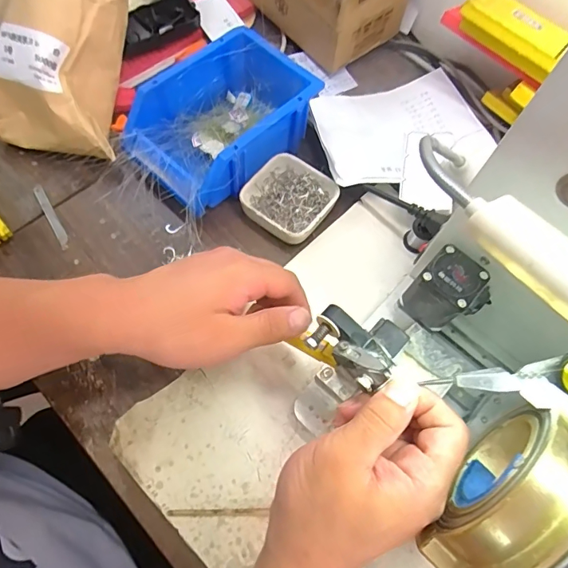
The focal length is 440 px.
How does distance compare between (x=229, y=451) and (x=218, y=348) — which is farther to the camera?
(x=229, y=451)

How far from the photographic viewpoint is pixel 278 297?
12.46 inches

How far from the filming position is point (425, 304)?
13.63 inches

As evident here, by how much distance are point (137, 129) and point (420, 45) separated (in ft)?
1.234

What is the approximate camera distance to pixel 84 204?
46.2cm

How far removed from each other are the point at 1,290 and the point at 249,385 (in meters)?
0.205

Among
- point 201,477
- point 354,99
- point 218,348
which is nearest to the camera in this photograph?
point 218,348

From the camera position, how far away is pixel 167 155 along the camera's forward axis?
44.8cm

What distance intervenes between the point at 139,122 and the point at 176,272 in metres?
0.225

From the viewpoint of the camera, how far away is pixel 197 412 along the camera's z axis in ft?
1.267

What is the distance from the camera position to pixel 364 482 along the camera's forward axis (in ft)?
0.752

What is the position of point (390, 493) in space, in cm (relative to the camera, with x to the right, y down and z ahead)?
(5.4, 10.7, 22.7)

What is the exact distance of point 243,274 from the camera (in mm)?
295

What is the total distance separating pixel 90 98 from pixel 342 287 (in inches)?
12.79

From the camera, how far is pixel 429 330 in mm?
372

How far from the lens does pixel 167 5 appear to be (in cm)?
54.2

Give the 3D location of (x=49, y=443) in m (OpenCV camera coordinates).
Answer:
(-0.263, 0.179, 0.500)

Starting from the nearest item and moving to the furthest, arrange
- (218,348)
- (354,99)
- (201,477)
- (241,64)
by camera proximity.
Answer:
1. (218,348)
2. (201,477)
3. (241,64)
4. (354,99)

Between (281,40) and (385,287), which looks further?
(281,40)

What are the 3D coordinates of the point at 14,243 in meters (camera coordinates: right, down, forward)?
(-0.269, -0.040, 0.444)

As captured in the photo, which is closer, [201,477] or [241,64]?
[201,477]

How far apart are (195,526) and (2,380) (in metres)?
0.182

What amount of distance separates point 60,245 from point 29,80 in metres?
0.158
